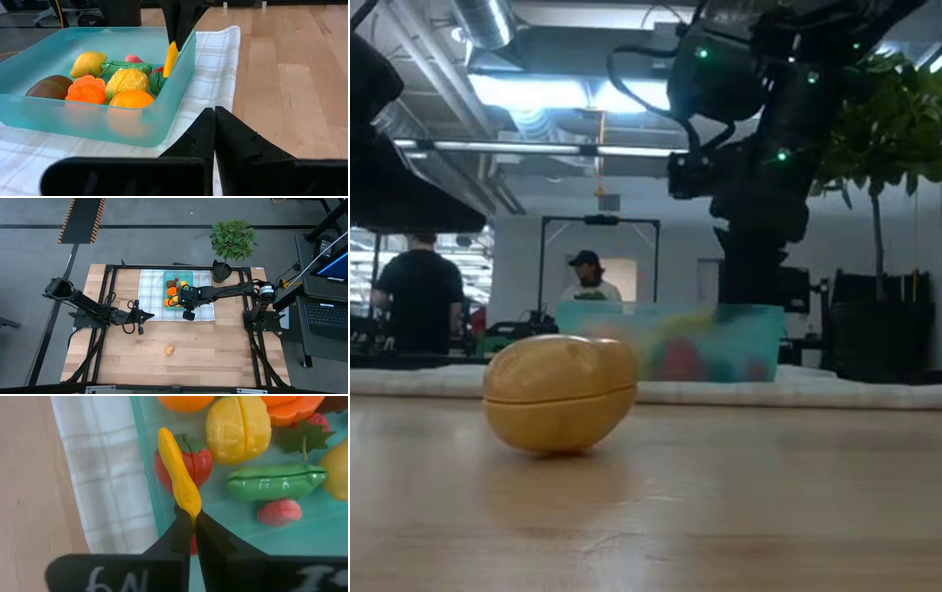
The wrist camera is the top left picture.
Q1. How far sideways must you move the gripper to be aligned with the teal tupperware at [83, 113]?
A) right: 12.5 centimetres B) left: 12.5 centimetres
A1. B

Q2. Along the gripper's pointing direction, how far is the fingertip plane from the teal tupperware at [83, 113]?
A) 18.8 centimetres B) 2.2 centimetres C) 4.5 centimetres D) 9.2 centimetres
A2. D

